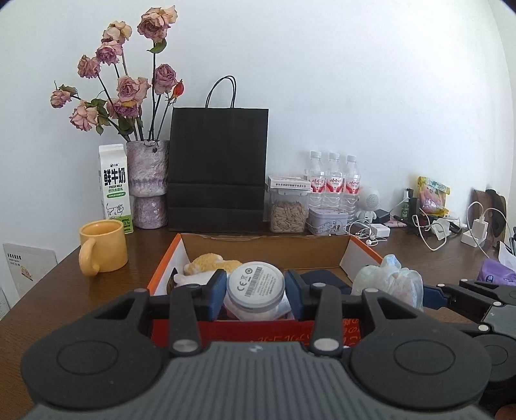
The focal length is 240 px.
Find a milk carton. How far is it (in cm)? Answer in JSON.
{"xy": [112, 155], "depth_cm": 51.0}
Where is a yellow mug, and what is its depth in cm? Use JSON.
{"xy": [103, 253], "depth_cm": 36.7}
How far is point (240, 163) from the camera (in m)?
0.600
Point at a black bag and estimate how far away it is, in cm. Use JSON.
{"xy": [217, 146], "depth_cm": 58.6}
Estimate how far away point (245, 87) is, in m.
0.648
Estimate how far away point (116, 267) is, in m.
0.395
